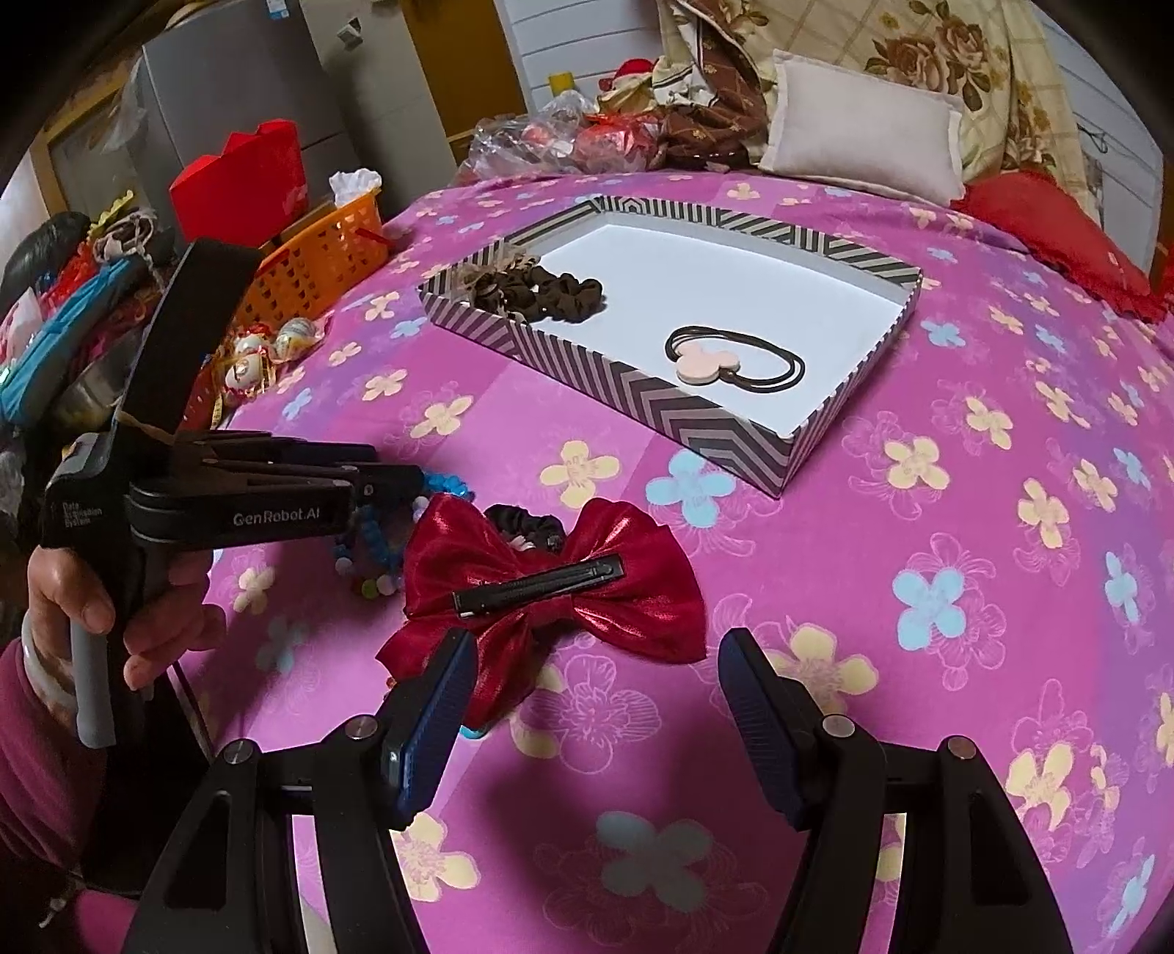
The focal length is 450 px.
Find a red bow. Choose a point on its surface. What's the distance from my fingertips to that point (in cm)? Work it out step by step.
Where the fingertips would meet: pixel (595, 646), depth: about 12.9 cm
Red bow: pixel (650, 610), depth: about 14.8 cm
Ahead = object depth - fingertip depth = 14.8 - 12.9 = 1.9 cm
Right of the fingertips: about 1.9 cm
Down from the fingertips: about -0.7 cm
Total distance = sqrt(ahead^2 + right^2 + down^2) = sqrt(1.9^2 + 1.9^2 + (-0.7)^2) = 2.8 cm
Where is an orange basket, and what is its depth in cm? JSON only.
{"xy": [323, 260], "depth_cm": 45.4}
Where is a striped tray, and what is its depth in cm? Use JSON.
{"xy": [739, 445], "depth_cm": 17.5}
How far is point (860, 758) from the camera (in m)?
0.06
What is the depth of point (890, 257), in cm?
22.8
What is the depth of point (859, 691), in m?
0.13
